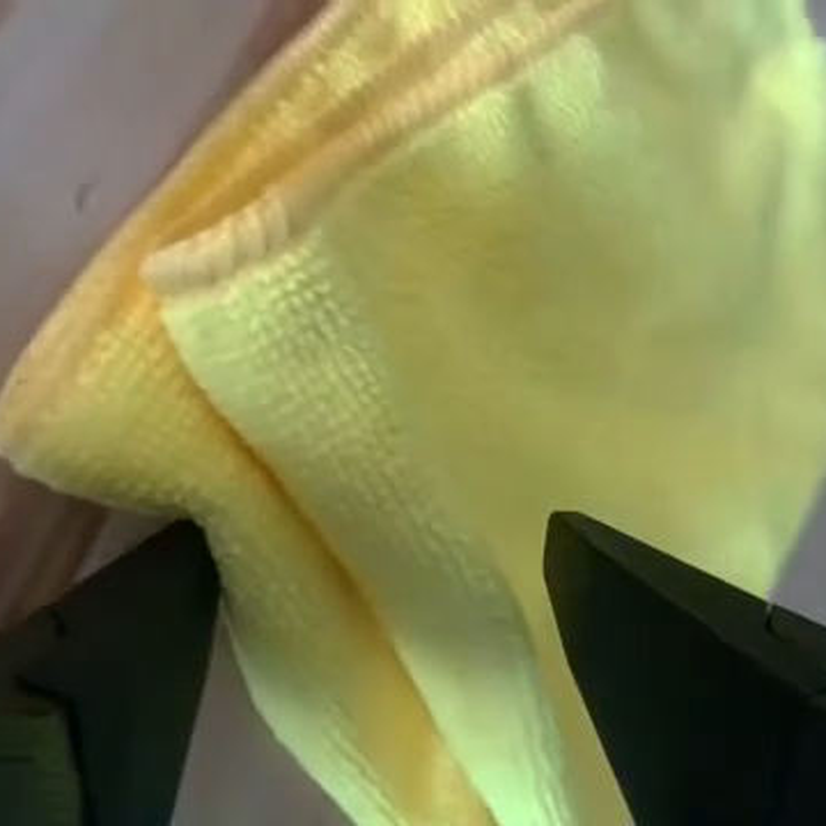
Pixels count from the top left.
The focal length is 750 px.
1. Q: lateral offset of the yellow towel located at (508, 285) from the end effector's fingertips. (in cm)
2.3 to the right
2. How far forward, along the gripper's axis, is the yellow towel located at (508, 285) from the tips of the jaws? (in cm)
3.9
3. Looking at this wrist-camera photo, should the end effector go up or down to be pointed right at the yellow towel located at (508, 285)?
up
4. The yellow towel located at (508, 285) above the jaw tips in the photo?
yes
